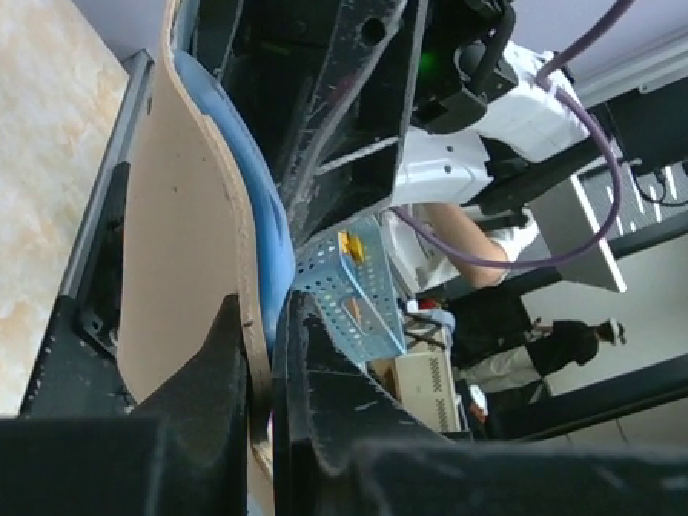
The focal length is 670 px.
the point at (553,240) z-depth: 119.4 cm
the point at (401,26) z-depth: 21.9 cm
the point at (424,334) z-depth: 330.6 cm
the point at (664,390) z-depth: 437.2 cm
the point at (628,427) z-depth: 442.4 cm
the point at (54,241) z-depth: 45.7 cm
